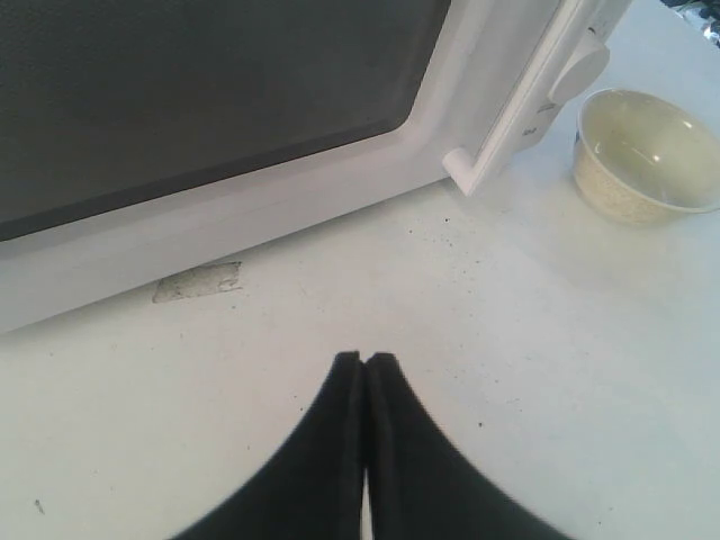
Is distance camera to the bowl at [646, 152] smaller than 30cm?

No

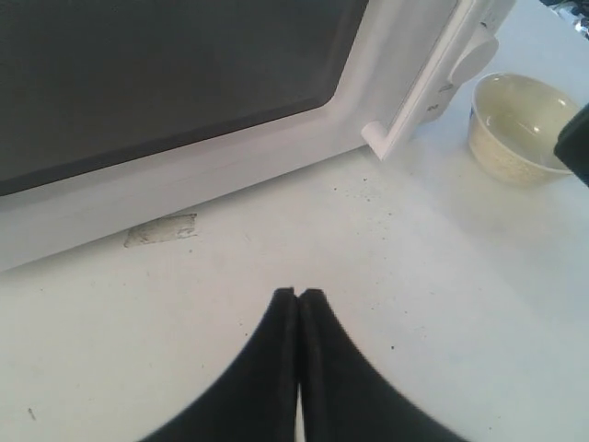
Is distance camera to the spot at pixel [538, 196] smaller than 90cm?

Yes

